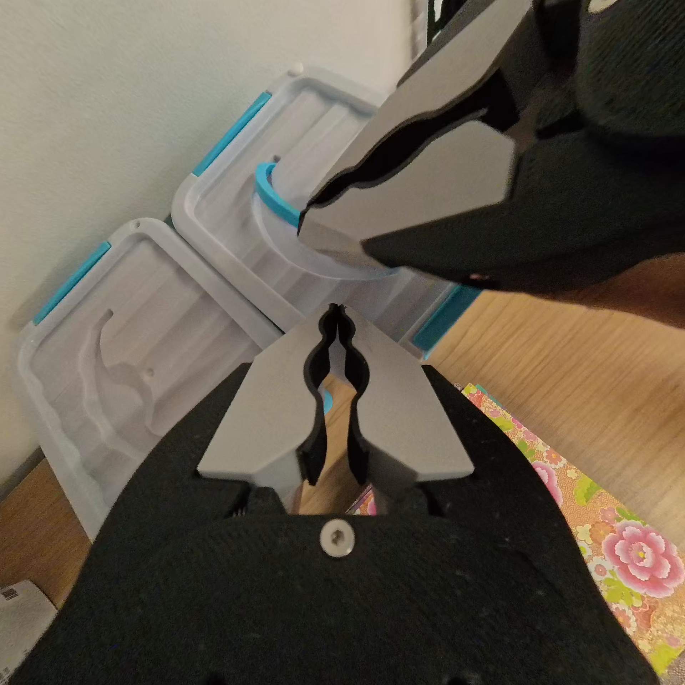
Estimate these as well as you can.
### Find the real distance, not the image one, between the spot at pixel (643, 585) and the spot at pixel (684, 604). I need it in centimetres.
1.7 cm

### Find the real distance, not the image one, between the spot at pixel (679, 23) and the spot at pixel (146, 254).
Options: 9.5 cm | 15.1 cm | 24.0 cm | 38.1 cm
24.0 cm

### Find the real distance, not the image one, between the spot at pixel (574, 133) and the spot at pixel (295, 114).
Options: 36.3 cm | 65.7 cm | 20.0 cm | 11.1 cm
20.0 cm

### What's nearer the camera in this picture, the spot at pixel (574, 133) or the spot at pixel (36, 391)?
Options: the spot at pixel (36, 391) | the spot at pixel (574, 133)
the spot at pixel (574, 133)

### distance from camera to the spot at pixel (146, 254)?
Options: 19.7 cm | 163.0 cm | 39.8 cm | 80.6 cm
19.7 cm

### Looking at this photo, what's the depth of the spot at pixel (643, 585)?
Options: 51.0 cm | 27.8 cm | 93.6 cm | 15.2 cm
15.2 cm

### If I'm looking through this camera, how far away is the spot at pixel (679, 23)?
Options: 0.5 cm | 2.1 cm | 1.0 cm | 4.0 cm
4.0 cm

